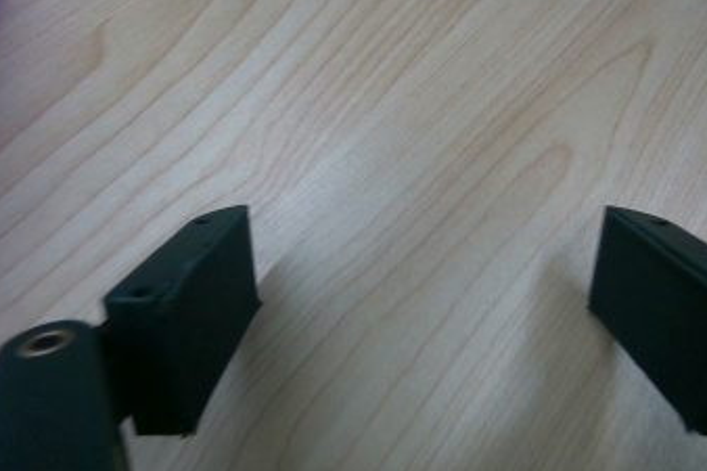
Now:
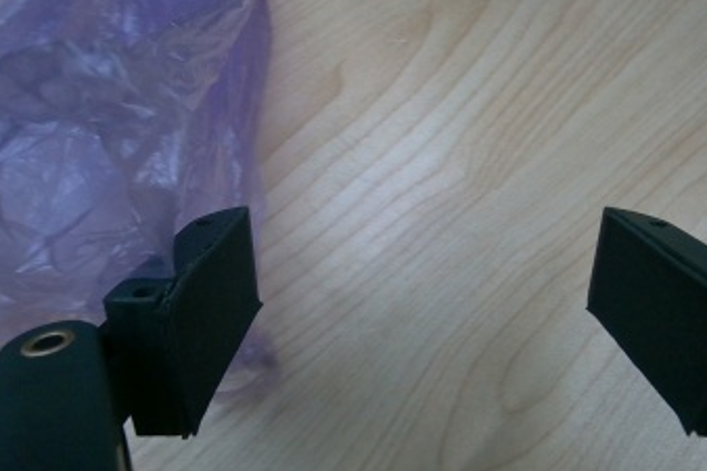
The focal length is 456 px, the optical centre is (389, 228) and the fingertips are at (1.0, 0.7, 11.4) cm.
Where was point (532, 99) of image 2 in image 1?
[346, 65]
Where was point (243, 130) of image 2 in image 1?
out of view
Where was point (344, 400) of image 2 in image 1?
out of view
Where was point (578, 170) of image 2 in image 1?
[396, 157]
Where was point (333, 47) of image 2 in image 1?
[96, 0]
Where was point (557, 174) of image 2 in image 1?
[371, 163]
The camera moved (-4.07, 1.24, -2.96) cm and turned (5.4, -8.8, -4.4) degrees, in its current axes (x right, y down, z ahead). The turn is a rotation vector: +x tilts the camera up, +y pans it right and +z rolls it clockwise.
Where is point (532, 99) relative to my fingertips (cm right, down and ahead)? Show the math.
Same point in image 1: (346, 65)
Lens distortion: small
Without the rotation = (346, 65) rotated by (-5.4, 8.8, 4.4) degrees = (427, 112)
Parallax in x = 427 - 532 = -105 px
Pixels from centre = 427 - 389 = 38 px
Depth = (focal length * move right - pixels from centre * move ahead) / parallax = (456 * (-4.07) - 38 * (-2.96)) / (-105) = (-1855.92 - (-112.48)) / (-105) = -1743.44 / (-105) = 16.6 cm
Right of the camera = (x - centre x) * depth / focal length = (532 - 389) * 16.6 / 456 = 5.2 cm
Down from the camera = (y - centre y) * depth / focal length = (99 - 228) * 16.6 / 456 = -4.7 cm
From the fingertips = (right, down, depth) - fingertips = (5.2, -4.7, 16.6) - (1.0, 0.7, 11.4) = (4.2, -5.4, 5.2) cm
Between the fingers? no
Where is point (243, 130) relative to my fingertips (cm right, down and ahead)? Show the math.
Same point in image 1: out of view, so can't triangulate
Depth ~ 17.2 cm
Right of the camera = (x - centre x) * depth / focal length = (243 - 389) * 17.2 / 456 = -5.5 cm
Down from the camera = (y - centre y) * depth / focal length = (130 - 228) * 17.2 / 456 = -3.7 cm
From the fingertips = (right, down, depth) - fingertips = (-5.5, -3.7, 17.2) - (1.0, 0.7, 11.4) = (-6.5, -4.4, 5.8) cm
Between the fingers? no
